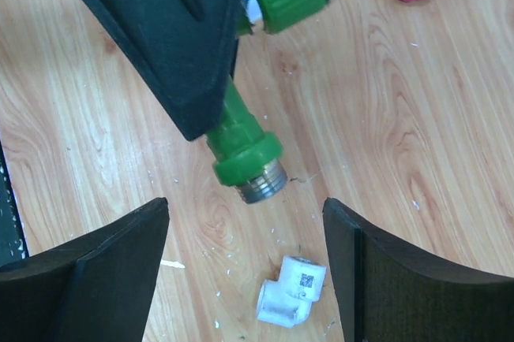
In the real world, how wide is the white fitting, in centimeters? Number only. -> 4.7
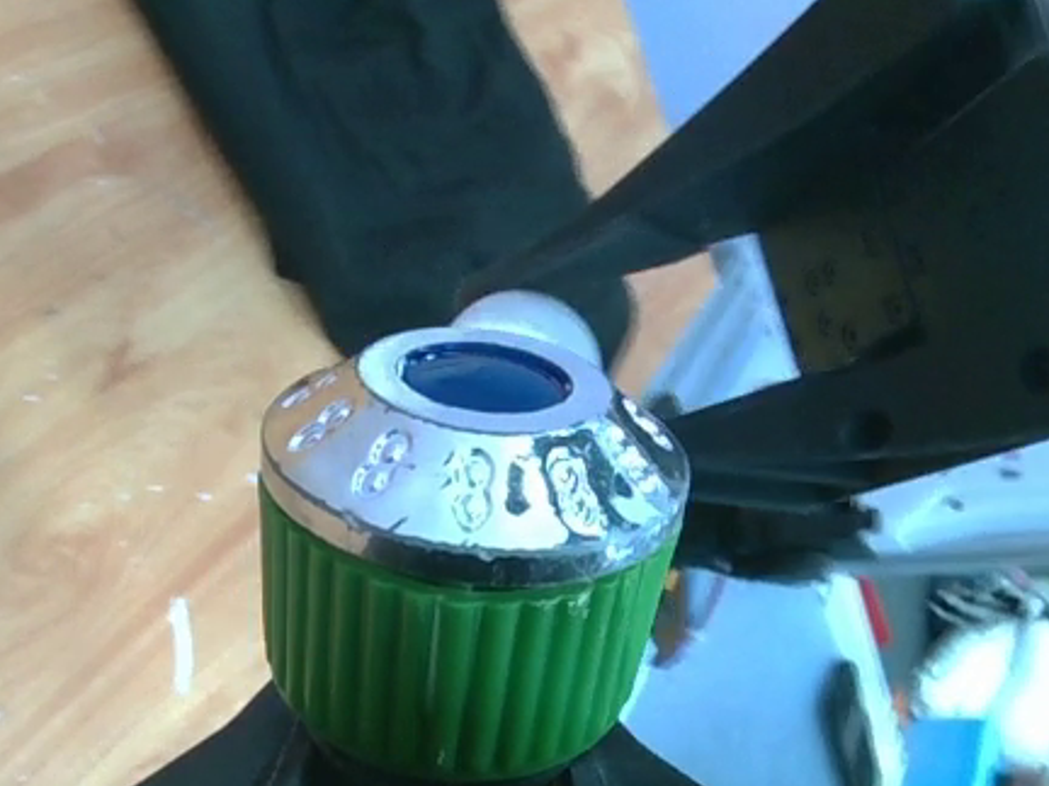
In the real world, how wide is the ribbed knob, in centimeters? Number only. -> 3.5
